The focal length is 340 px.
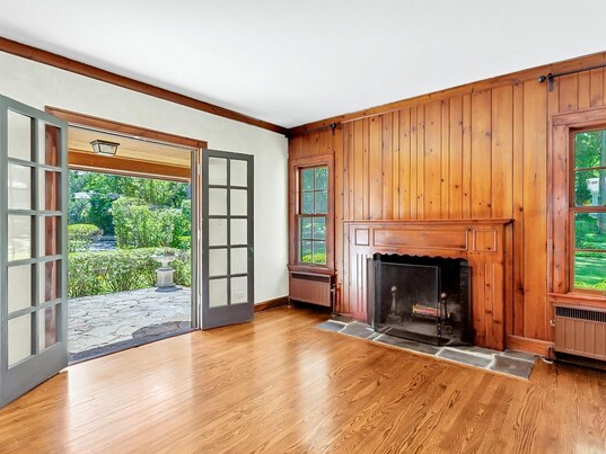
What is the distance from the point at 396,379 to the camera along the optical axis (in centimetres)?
288

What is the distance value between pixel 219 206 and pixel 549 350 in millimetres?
3877

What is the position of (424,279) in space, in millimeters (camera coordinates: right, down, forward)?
(1374, 600, 3875)

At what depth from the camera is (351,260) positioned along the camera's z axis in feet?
15.3

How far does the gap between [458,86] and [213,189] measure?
3.07 meters

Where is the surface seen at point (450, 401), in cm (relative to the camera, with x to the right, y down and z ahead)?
(108, 128, 251)

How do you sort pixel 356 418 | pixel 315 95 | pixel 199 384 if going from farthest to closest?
pixel 315 95 > pixel 199 384 > pixel 356 418

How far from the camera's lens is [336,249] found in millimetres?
4924

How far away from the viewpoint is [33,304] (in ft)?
9.02

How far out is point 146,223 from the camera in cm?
843

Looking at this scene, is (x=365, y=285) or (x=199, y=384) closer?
(x=199, y=384)

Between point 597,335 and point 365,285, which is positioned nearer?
point 597,335

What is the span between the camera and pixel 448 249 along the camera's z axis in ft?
12.3

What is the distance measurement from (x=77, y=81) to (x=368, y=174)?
3.35 metres

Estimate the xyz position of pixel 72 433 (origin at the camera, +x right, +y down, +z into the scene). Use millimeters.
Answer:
(-1432, 1285, 2110)

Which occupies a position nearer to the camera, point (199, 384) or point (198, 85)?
point (199, 384)

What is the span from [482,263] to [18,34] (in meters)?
4.60

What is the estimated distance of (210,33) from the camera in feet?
8.85

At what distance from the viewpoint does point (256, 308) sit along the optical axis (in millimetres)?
5012

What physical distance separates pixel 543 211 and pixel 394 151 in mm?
1748

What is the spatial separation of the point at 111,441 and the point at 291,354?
68.3 inches

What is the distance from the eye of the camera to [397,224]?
4.11 meters

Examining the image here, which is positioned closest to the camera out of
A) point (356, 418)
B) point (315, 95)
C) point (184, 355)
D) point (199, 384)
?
point (356, 418)
